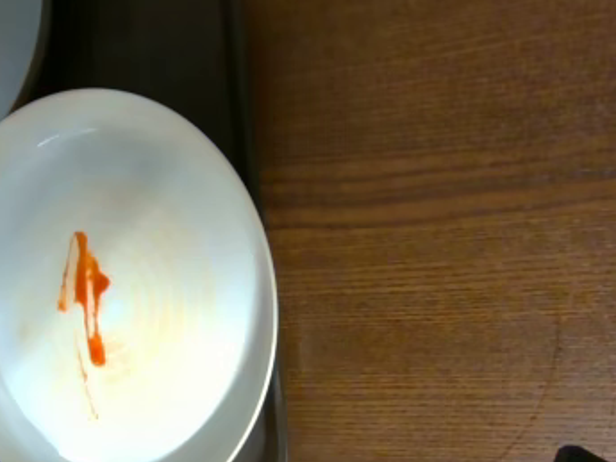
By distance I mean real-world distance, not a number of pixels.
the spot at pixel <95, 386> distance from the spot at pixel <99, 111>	12.5 cm
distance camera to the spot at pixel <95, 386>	25.9 cm
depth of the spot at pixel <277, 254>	25.4 cm
